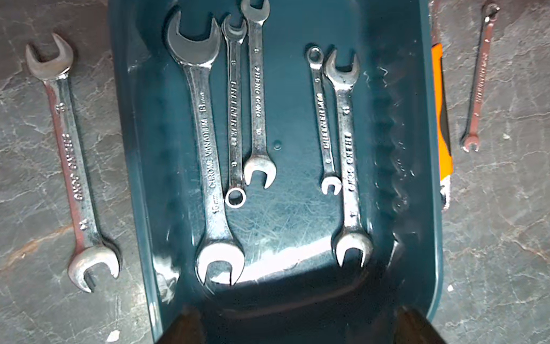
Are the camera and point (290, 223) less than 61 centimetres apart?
yes
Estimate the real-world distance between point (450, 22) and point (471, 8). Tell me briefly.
Roughly 2.1 centimetres.
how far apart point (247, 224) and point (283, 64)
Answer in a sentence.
My estimate is 10.7 centimetres.
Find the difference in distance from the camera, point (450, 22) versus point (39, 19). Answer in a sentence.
The gap is 4.0 centimetres.
